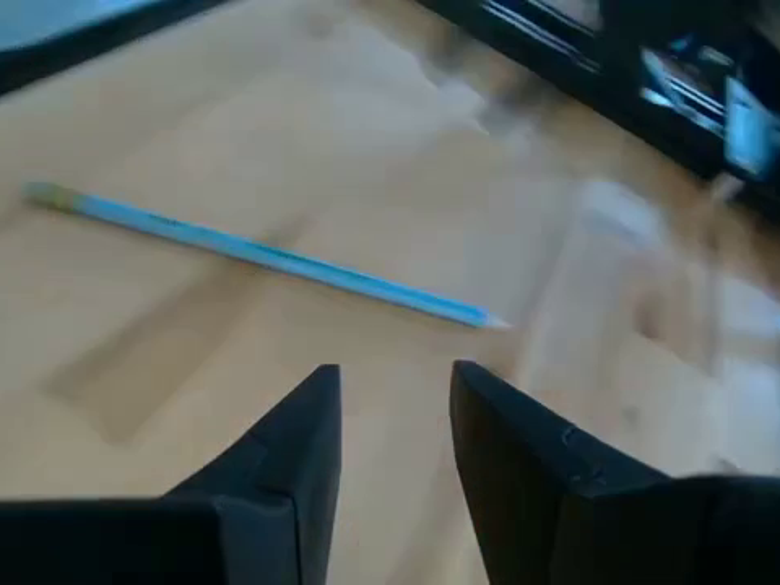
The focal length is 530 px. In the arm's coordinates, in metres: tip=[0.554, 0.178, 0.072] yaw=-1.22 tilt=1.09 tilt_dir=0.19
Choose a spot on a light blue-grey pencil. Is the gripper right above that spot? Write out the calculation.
Light blue-grey pencil: at (46, 194)
Where the gripper would land: (313, 488)
Gap right in the picture ≈ -0.102 m
Gap up in the picture ≈ 0.090 m
Picture right, in the arm's axes = (cos(yaw), sin(yaw)) = (cos(-1.22), sin(-1.22)) = (0.344, -0.939)
Picture up, in the arm's axes = (-sin(yaw), cos(yaw)) = (0.939, 0.344)
Move = gap right × picture right + gap up × picture up = -0.102 × (0.344, -0.939) + 0.090 × (0.939, 0.344) = (0.049, 0.127) m
New position = tip + move = (0.554, 0.178) + (0.049, 0.127) = (0.603, 0.305) m
Distance to move = √(0.049² + 0.127²) = 0.136 m
Lined up (within 0.02 m)? 0.136 ≥ 0.02, so no
